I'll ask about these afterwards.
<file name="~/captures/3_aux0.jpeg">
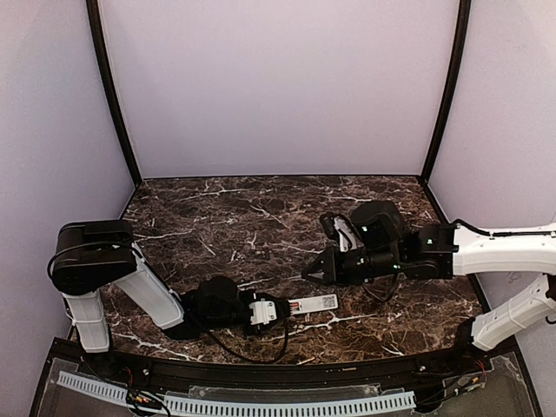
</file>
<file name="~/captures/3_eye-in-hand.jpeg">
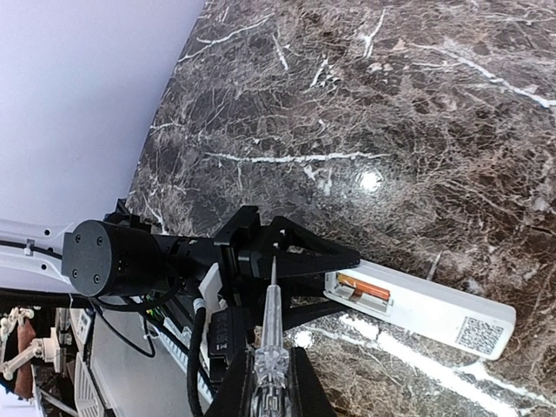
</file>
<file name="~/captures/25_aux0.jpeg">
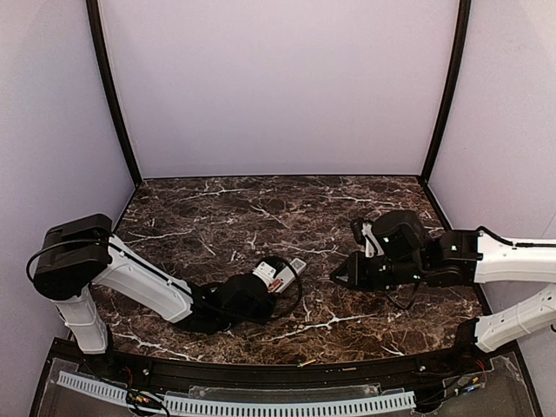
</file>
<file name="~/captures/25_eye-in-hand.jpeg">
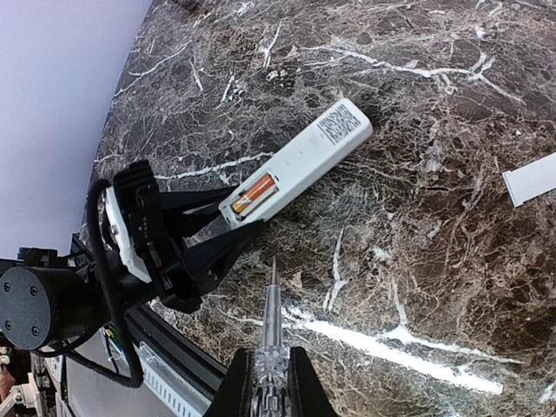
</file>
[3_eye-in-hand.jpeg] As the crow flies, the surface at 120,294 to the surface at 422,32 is 359 millimeters.
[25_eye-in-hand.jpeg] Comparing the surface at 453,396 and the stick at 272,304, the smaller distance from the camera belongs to the stick at 272,304.
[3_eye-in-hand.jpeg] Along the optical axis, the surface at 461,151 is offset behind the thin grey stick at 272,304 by 86 millimeters.
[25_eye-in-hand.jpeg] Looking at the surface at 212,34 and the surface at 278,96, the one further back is the surface at 212,34.
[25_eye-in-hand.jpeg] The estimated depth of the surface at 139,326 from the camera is 405 millimeters.
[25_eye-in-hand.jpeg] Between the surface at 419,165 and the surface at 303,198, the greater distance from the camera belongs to the surface at 303,198.
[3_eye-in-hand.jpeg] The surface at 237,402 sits 61 millimeters from the camera.
